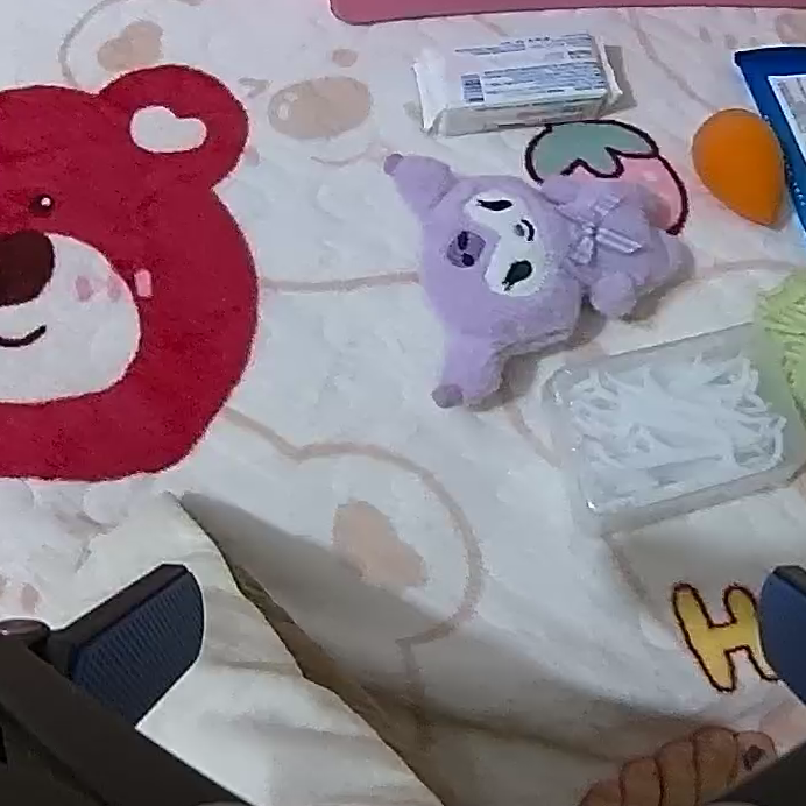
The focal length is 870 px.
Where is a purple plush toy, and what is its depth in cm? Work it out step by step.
Location: (511, 260)
Edges: (423, 282), (662, 233)
Span in pixels = √((662 - 423)² + (282 - 233)²) = 244 px
Real span ≈ 9.7 cm
Depth = focal length · real span / span in pixels = 870 · 9.7 / 244 = 34.6 cm
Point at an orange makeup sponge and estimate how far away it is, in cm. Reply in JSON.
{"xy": [732, 149], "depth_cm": 35.5}
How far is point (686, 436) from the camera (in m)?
0.31
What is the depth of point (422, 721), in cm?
28.4
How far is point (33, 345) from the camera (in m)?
0.34
